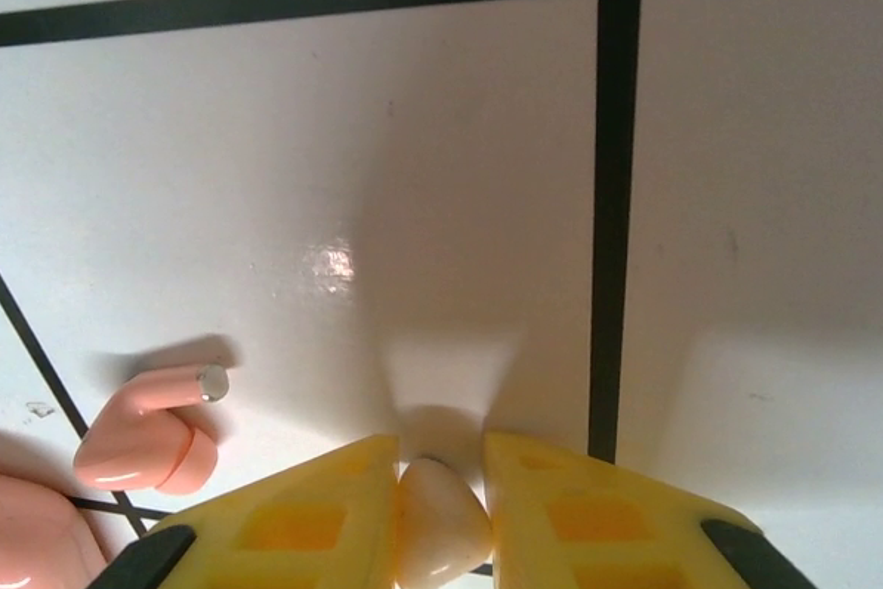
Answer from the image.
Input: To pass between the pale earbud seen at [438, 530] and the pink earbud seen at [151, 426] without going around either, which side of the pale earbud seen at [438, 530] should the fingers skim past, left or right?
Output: Left
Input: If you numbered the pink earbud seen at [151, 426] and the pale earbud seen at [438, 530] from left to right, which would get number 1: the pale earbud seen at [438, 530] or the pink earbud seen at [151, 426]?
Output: The pink earbud
